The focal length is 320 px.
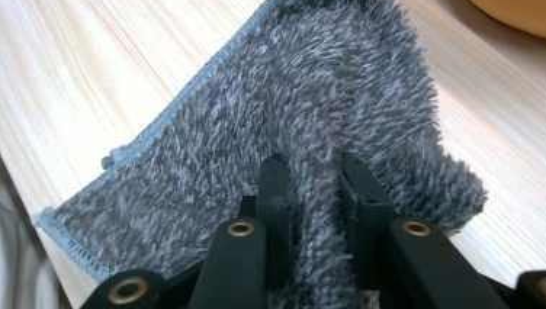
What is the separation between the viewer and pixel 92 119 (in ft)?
0.498

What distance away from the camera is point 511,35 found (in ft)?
0.533

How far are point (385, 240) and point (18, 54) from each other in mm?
200

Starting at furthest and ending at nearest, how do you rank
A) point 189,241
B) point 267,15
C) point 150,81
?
point 150,81 → point 267,15 → point 189,241

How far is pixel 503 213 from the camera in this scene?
127 millimetres

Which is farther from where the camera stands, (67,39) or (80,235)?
(67,39)

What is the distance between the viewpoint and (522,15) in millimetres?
146

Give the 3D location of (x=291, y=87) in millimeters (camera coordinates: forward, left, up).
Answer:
(109, -6, 23)

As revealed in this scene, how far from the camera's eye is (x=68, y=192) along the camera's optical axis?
13.9cm

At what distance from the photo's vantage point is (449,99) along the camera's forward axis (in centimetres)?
14.9

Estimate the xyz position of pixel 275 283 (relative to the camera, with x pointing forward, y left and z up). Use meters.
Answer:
(0.078, -0.001, -0.032)

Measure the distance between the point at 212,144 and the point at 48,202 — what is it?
8.1 centimetres

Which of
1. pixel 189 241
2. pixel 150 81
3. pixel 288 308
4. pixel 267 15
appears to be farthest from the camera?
pixel 150 81

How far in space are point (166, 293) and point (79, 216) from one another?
6.4 centimetres

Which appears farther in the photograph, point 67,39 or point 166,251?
point 67,39

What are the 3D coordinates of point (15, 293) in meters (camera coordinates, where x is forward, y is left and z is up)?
(0.129, 0.103, -0.056)

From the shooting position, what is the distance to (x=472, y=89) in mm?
150

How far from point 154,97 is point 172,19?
0.164 feet

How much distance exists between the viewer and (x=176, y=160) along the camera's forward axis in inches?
4.65

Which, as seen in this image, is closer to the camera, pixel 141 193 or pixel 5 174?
pixel 141 193

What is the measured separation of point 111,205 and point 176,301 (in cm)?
6.0

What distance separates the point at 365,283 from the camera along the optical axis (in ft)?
0.256
